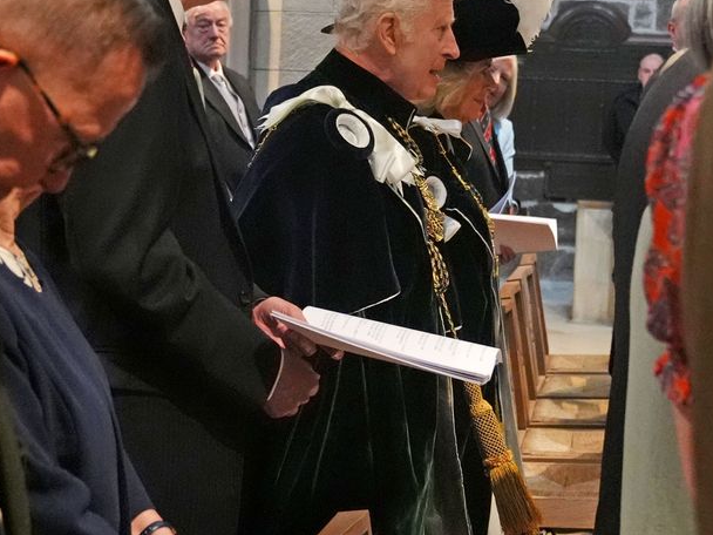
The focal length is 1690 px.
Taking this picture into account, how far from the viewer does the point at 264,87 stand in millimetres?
5697

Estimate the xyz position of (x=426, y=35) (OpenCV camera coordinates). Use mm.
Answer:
(139, -460, 3355)

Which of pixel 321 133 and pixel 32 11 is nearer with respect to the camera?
pixel 32 11

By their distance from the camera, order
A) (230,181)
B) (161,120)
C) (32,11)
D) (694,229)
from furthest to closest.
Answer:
(230,181), (161,120), (32,11), (694,229)

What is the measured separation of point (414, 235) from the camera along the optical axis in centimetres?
324

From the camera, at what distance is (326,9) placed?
5432 mm

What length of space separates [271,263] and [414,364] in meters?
0.61

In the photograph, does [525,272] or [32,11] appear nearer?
[32,11]

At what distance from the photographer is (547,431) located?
530 centimetres

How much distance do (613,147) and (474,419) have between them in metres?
6.76

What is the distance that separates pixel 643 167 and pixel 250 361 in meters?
0.78

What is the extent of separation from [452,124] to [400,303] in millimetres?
631

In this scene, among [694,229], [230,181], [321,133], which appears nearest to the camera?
[694,229]

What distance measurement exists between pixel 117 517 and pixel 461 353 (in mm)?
787

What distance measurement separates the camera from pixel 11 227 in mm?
2102

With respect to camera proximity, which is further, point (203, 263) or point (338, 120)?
point (338, 120)

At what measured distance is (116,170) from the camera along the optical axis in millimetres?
2462

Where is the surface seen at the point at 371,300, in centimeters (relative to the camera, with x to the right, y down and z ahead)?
(3, 6, 311)

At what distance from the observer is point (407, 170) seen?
10.5ft

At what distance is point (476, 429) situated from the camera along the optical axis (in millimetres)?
3430

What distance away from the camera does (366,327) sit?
9.01 feet

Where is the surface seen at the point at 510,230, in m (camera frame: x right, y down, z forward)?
(0.39, -0.09, 4.29)

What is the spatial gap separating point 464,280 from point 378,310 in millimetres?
440
